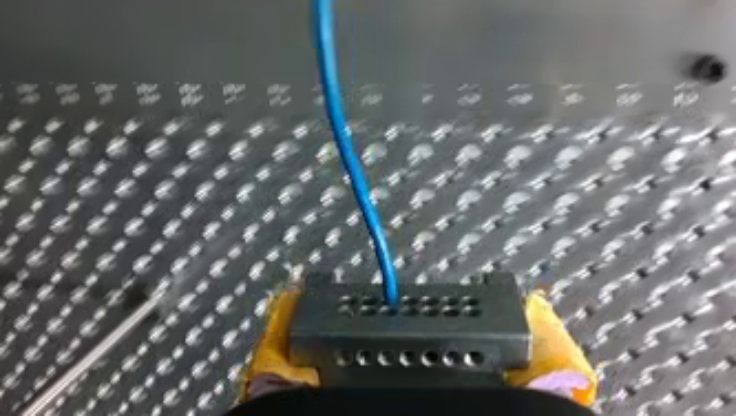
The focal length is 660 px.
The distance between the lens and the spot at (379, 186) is 29 cm.
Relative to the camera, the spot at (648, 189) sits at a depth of 26 cm.
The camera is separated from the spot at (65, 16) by 29 cm.
